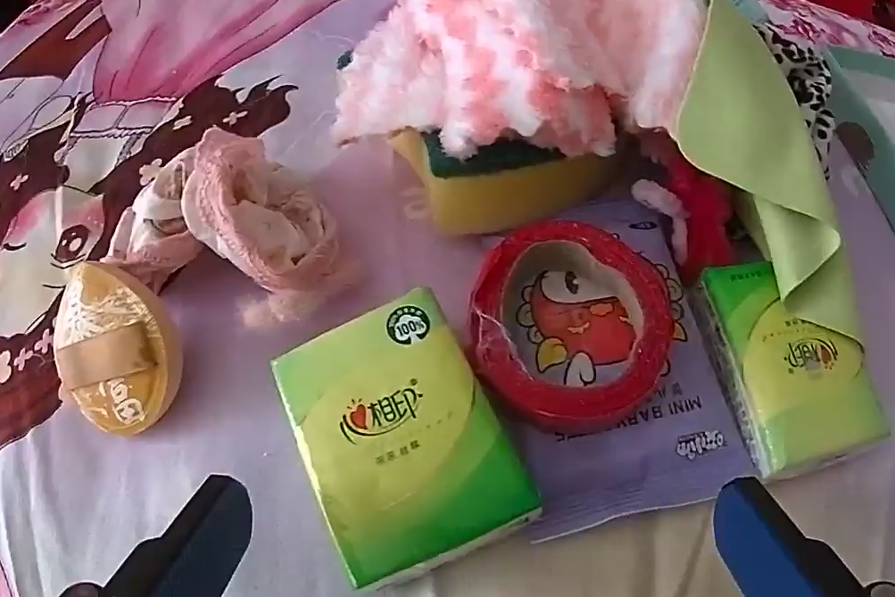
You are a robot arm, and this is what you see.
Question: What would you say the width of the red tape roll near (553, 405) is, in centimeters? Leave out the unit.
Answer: 5.2

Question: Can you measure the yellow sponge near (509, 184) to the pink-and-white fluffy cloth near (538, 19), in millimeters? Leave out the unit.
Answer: 48

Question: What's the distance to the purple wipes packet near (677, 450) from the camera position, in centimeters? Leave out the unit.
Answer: 13.2

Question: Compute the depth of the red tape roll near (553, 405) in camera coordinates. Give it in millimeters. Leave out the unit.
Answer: 127

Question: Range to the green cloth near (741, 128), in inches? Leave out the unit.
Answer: 5.0

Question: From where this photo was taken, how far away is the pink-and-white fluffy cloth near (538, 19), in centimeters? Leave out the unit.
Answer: 12.7

